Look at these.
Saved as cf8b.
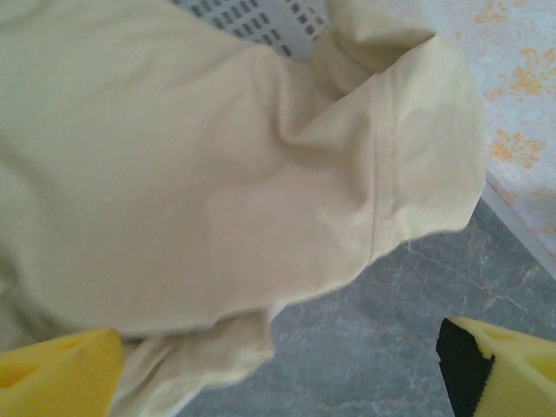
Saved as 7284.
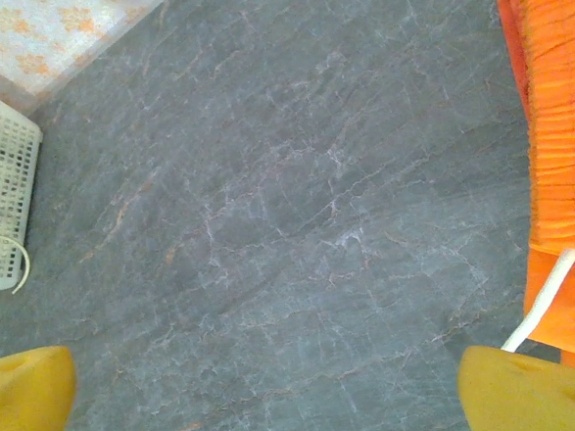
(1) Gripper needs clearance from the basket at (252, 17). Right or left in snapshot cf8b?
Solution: Right
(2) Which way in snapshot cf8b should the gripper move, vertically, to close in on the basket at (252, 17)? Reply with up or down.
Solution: Up
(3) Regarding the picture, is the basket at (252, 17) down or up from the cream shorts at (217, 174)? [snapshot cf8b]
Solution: Up
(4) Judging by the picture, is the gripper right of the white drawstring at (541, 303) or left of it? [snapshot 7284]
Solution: Left
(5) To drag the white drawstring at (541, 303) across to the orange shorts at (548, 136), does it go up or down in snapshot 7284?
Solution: Up
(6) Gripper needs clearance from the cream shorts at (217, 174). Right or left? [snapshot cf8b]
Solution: Right
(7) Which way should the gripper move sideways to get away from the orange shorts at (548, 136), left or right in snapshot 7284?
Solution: Left
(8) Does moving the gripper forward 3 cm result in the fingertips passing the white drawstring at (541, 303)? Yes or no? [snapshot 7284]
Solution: No
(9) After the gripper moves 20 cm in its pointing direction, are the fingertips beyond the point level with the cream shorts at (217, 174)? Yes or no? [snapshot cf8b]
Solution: Yes
